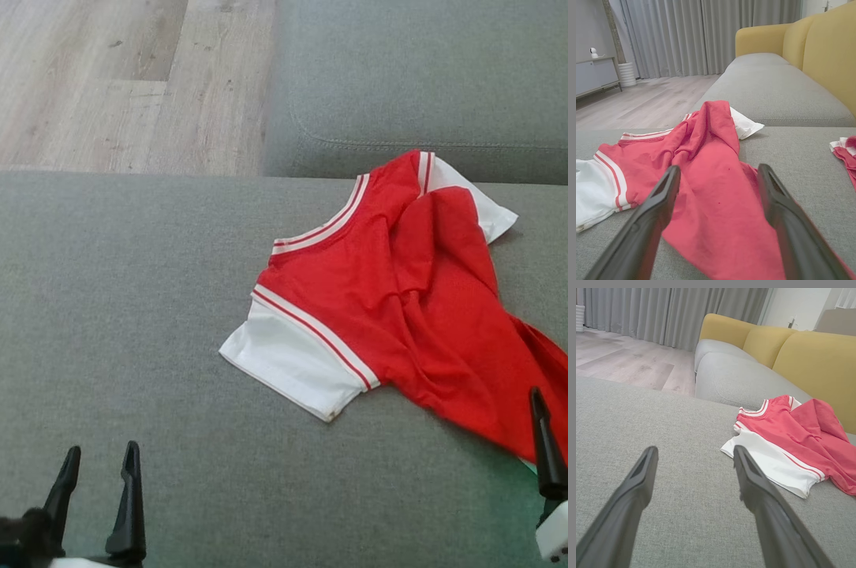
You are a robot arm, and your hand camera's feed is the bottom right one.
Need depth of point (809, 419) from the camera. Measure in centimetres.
42.1

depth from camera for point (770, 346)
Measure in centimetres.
181.7

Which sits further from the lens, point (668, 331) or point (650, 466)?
point (668, 331)

